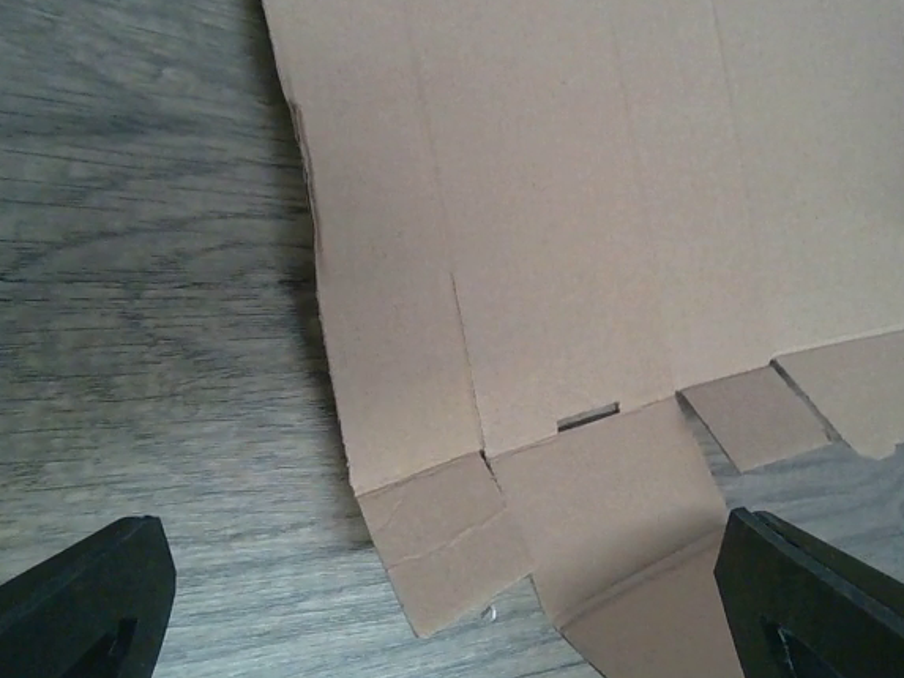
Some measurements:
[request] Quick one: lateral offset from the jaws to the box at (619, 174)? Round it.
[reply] right 7 centimetres
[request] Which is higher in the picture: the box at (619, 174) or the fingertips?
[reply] the box at (619, 174)
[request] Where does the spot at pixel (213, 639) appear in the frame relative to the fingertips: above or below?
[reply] below
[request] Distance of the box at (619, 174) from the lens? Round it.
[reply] ~24 centimetres
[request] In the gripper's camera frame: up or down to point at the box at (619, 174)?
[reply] up
